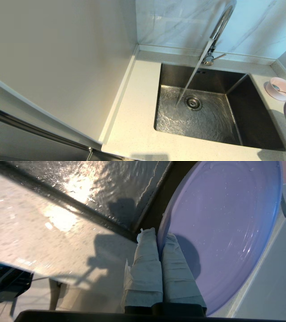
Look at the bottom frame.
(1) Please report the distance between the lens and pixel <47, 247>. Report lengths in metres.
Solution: The camera is 0.204 m from pixel <47, 247>.
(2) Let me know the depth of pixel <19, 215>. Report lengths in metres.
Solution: Pixel <19, 215> sits about 0.187 m away.
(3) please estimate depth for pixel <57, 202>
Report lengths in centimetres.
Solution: Around 20.5 cm.
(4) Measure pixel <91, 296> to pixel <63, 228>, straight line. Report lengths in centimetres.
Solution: Approximately 12.0 cm.
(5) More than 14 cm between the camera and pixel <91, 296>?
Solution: yes
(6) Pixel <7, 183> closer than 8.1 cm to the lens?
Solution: no
